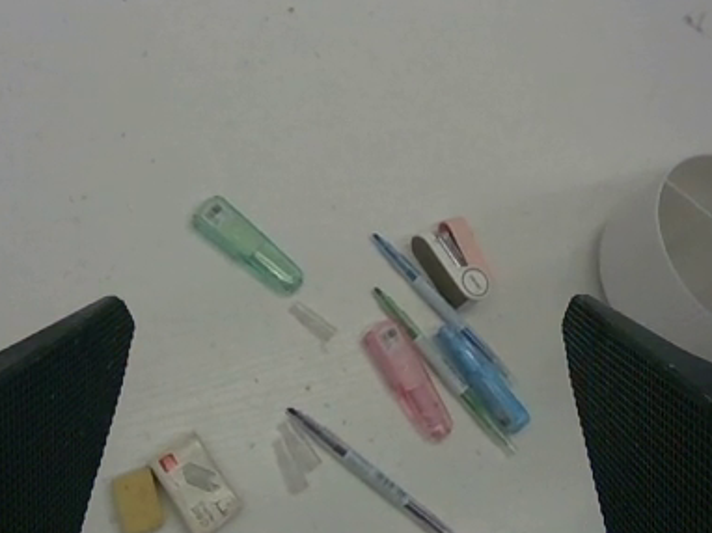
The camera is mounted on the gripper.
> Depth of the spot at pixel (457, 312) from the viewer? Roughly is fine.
About 21 inches
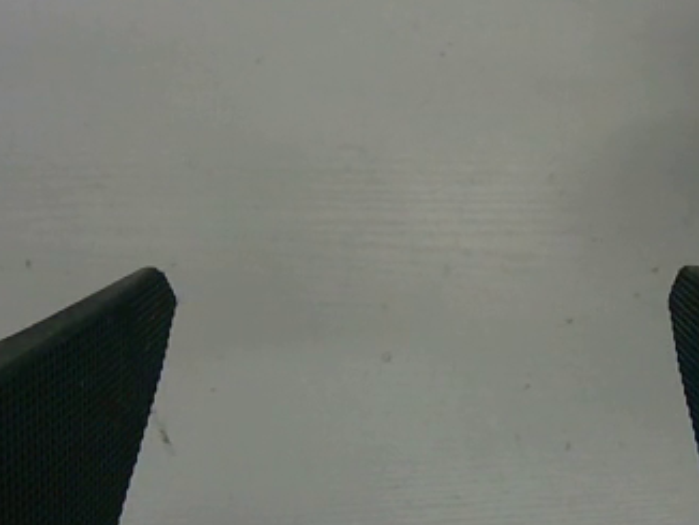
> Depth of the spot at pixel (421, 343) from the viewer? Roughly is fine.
About 15 inches
